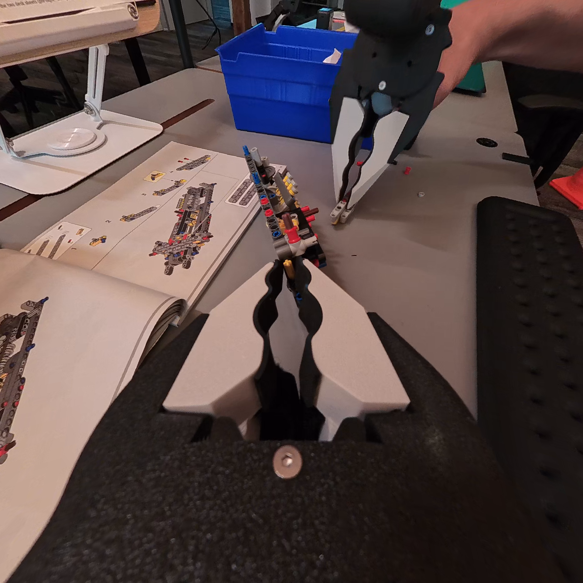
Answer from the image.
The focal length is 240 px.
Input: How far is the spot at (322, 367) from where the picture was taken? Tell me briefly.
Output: The camera sees the spot at (322, 367) at a depth of 7.4 cm.
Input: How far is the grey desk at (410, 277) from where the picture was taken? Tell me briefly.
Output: The camera sees the grey desk at (410, 277) at a depth of 25.1 cm.
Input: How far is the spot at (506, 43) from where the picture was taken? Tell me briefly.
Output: The camera sees the spot at (506, 43) at a depth of 24.1 cm.
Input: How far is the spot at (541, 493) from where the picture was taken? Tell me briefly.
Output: The camera sees the spot at (541, 493) at a depth of 13.8 cm.
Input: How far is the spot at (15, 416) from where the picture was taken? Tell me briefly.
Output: The camera sees the spot at (15, 416) at a depth of 15.9 cm.
